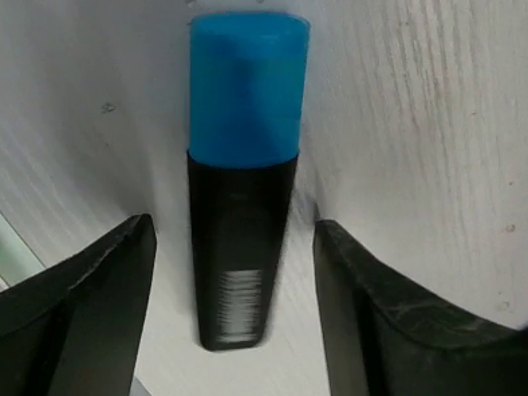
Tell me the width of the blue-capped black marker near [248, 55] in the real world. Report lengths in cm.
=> 2.6 cm
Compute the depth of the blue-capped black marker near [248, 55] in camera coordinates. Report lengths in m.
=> 0.112 m
